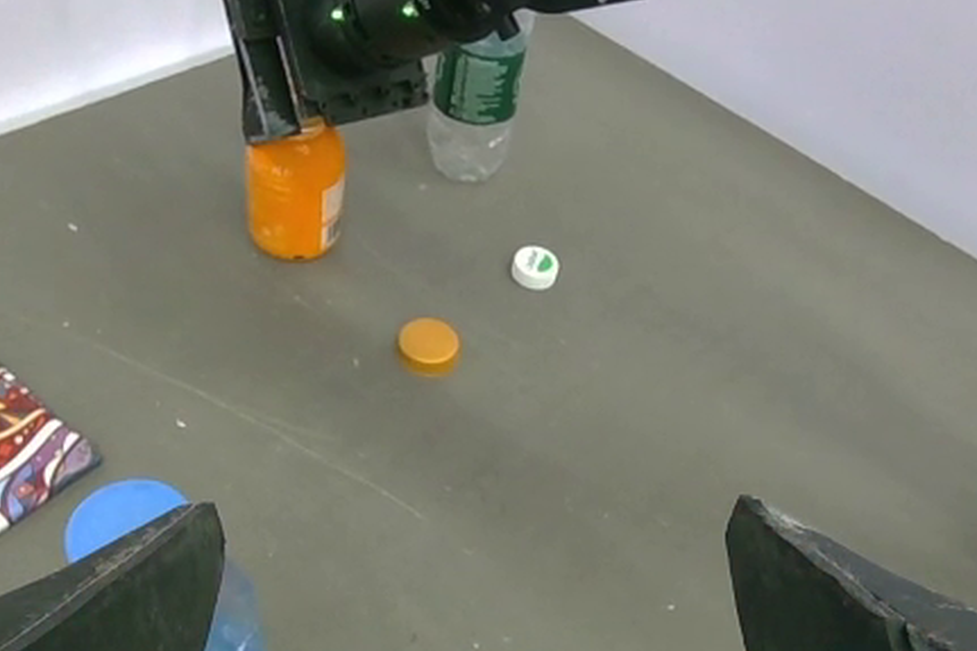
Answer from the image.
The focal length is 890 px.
> When the orange cap at pixel (425, 341) is spotted after the blue cap at pixel (128, 504) during a straight side-to-side glance across the photo, toward which side, left or right, is the glance moving?
Right
> On a round trip from its current spot to the blue cap at pixel (128, 504) and back, does the gripper's outbound leg head left in the camera view?
Yes
> Using a camera frame where z increases straight out from the lens, is the z value of the orange cap at pixel (425, 341) smaller than that of the blue cap at pixel (128, 504)?
No
> If a horizontal line swept up the image from its bottom edge, which would it touch first, the orange cap at pixel (425, 341) or the blue cap at pixel (128, 504)?
The blue cap
